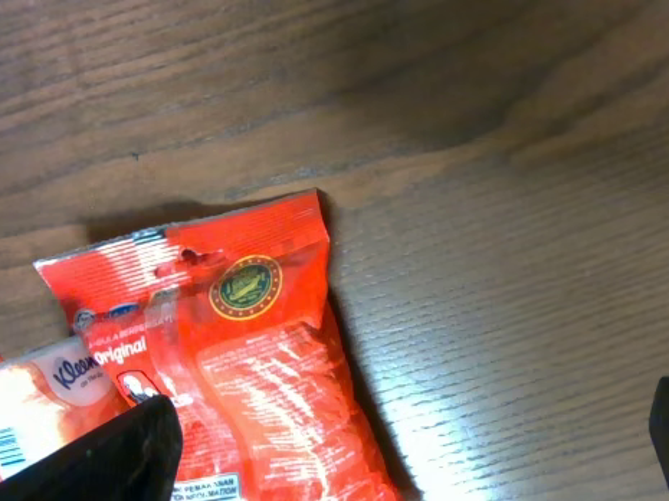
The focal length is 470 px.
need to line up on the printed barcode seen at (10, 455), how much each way It needs 13.7 centimetres to the left and 5.8 centimetres down.
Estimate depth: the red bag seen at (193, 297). Close to 18.1 centimetres.
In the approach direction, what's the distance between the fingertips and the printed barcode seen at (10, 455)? Still 4.5 centimetres.
